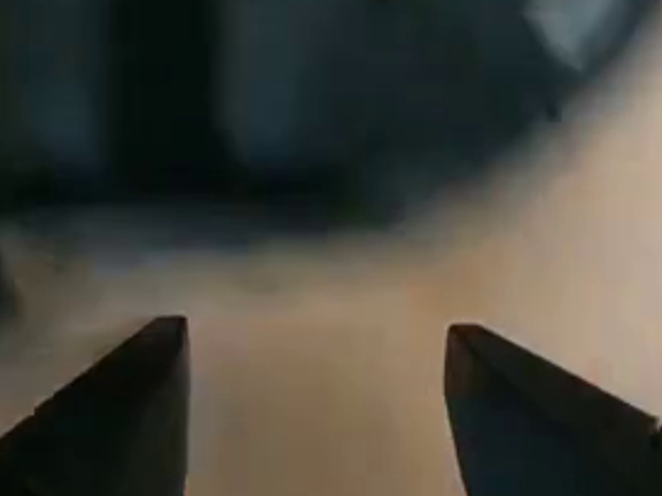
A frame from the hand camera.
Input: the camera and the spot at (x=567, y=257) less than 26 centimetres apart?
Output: yes
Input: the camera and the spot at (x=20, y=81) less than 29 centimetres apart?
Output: yes
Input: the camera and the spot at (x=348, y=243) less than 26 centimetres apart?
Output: yes
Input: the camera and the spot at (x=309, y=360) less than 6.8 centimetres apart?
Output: no
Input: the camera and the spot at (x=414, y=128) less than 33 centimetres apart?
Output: yes
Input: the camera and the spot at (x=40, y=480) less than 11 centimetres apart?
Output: yes
